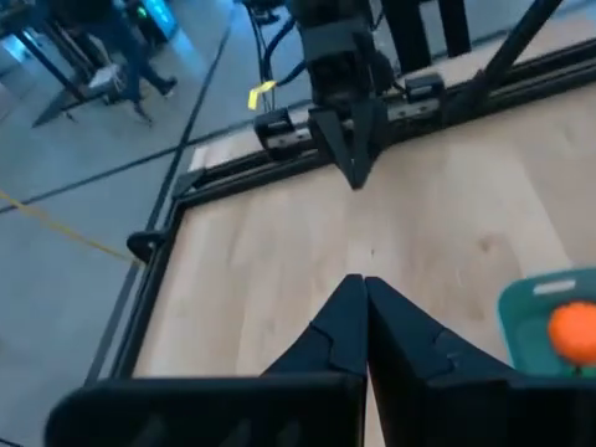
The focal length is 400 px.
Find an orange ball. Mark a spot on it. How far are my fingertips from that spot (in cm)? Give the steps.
Where the fingertips would meet: at (368, 297), depth: about 11.0 cm
Orange ball: at (585, 334), depth: about 31.2 cm
Ahead = object depth - fingertip depth = 31.2 - 11.0 = 20.2 cm
Right of the fingertips: about 19.0 cm
Down from the fingertips: about 6.5 cm
Distance = sqrt(ahead^2 + right^2 + down^2) = sqrt(20.2^2 + 19.0^2 + 6.5^2) = 28.5 cm
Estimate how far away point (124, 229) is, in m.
2.519
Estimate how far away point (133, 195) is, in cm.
276.4
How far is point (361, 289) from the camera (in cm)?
9.5
